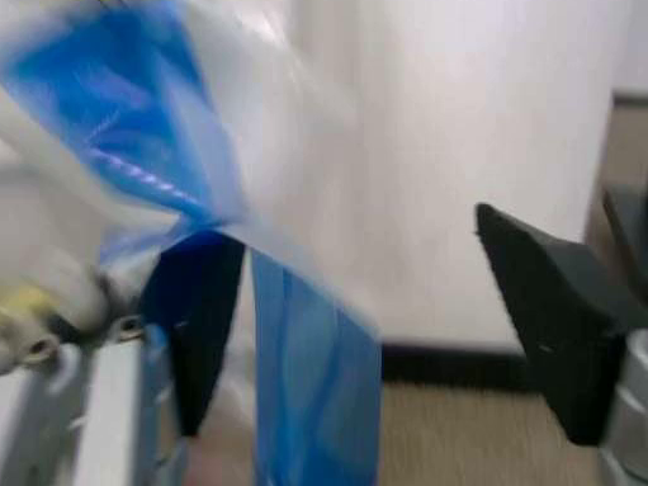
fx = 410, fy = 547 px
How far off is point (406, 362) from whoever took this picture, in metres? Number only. 0.517
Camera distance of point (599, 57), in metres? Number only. 0.414
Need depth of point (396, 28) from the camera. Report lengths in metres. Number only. 0.420
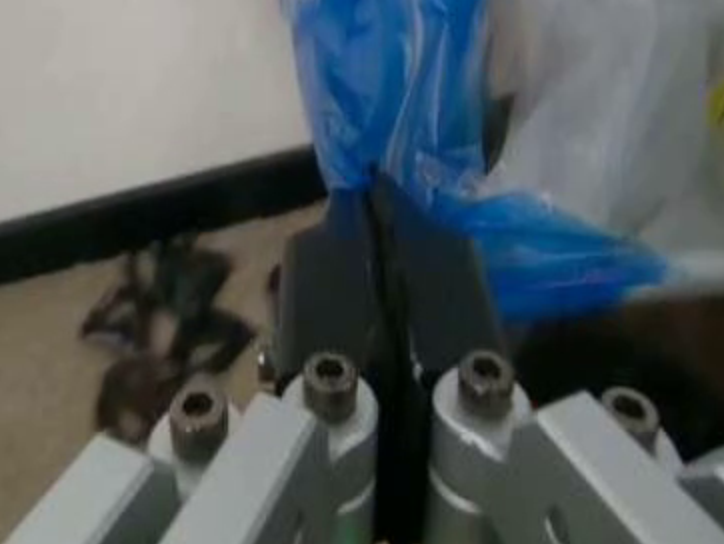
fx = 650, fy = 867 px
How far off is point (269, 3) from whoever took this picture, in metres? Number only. 0.477
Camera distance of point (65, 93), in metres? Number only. 0.468
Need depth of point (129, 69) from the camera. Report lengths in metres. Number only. 0.473
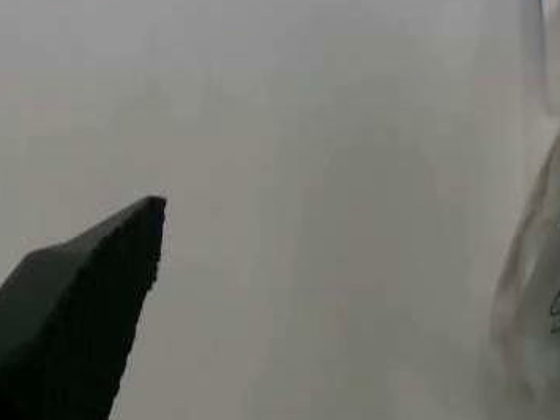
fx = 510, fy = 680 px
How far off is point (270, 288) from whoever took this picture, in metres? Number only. 0.463
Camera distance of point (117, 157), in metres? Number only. 0.452
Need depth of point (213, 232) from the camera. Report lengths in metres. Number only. 0.458
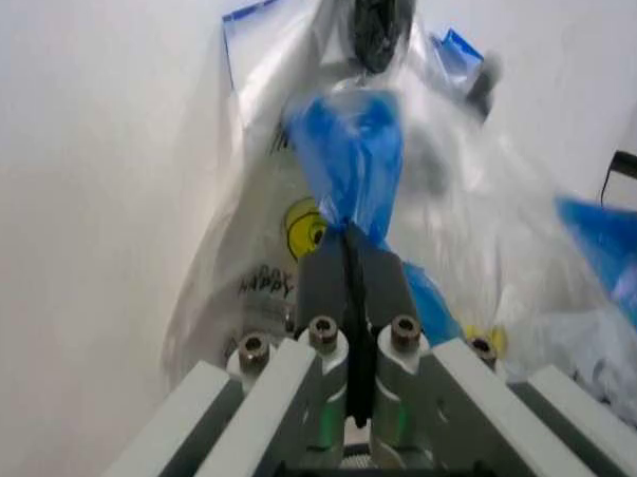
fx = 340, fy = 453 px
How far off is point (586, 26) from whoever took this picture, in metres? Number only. 0.478
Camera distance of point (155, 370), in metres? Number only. 0.396
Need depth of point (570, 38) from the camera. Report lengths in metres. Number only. 0.475
